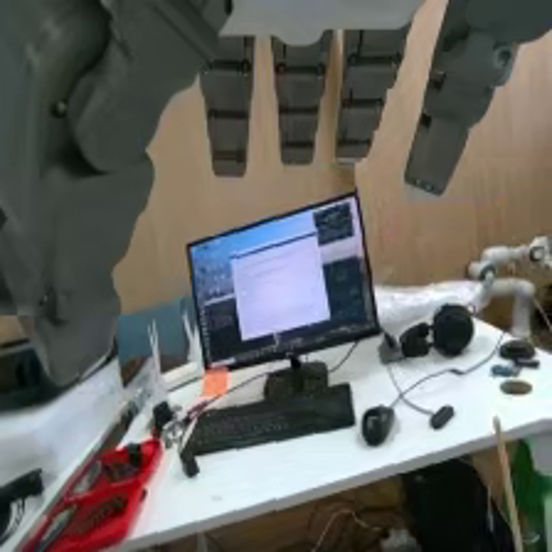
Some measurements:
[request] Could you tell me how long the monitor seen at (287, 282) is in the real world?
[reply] roughly 533 millimetres
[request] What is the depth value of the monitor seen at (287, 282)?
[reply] roughly 1017 millimetres
